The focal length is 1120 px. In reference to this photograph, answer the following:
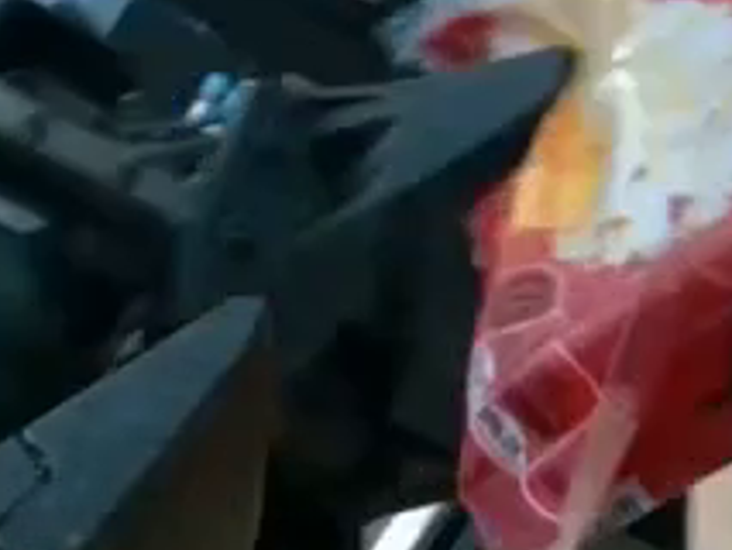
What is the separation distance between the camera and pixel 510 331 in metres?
0.132

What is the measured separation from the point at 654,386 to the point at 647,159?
0.097ft

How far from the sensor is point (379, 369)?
21.7 cm

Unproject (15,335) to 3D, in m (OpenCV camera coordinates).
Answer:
(-0.064, 0.010, 0.207)

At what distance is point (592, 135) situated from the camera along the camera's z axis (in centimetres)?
14.8

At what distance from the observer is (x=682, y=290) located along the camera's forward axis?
0.114m

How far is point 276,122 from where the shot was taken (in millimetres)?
220

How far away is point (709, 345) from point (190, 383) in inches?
2.25

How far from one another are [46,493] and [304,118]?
0.517 ft

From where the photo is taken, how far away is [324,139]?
0.211 m

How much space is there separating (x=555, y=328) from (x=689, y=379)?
0.016m

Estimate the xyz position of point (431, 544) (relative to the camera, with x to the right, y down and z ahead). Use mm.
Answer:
(36, 146, 630)

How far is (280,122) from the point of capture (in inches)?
8.67

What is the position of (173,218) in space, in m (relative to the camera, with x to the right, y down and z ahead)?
(-0.036, -0.011, 0.210)

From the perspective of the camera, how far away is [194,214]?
21.0 centimetres

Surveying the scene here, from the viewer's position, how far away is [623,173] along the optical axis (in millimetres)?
136
